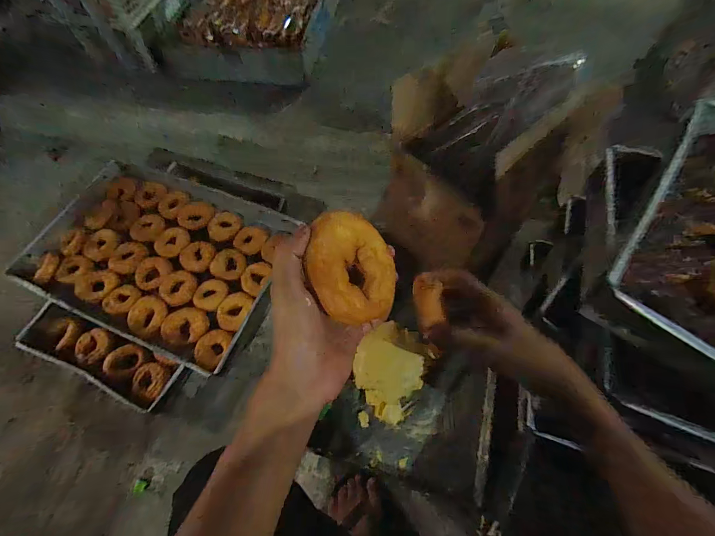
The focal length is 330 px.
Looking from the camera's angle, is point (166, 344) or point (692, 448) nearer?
point (692, 448)

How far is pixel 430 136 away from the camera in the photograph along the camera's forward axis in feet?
2.16

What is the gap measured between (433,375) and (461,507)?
0.25 m

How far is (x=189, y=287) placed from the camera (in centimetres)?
80.9

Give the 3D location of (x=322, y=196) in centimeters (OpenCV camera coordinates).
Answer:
(-11.1, -23.0, 106.5)

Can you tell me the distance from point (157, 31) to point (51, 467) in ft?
4.36

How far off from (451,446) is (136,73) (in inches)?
59.98

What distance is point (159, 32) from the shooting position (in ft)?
3.77

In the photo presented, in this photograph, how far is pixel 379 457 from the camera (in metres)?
0.69

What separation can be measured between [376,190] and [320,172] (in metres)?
0.19

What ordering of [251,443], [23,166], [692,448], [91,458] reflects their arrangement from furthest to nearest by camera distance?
[23,166], [91,458], [692,448], [251,443]

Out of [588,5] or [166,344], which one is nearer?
[166,344]

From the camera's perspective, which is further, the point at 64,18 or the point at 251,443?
the point at 64,18

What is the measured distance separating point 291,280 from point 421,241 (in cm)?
59.0

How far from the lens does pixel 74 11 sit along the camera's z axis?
1.07 meters

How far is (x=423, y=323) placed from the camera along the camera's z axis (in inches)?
14.48

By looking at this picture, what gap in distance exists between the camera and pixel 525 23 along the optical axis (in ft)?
5.17

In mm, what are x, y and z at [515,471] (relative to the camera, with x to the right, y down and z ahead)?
(278, 358, 592)

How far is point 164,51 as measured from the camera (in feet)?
3.81

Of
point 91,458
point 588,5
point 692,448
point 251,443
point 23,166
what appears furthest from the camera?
point 588,5

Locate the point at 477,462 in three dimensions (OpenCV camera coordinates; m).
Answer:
(0.239, 0.388, 0.669)

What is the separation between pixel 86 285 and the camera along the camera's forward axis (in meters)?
0.81

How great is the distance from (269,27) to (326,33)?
198mm
